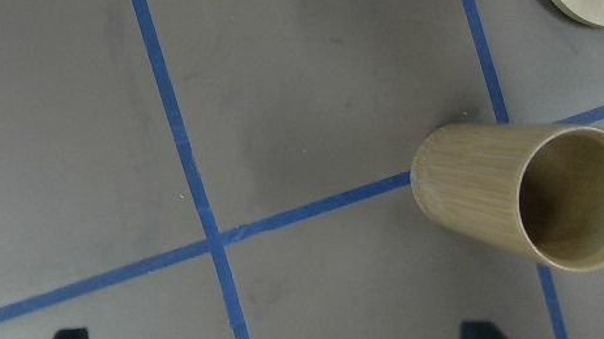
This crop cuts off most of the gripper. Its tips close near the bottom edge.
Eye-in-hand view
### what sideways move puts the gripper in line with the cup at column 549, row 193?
0.205 m right.

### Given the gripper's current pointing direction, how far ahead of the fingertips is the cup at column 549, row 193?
Roughly 0.246 m.

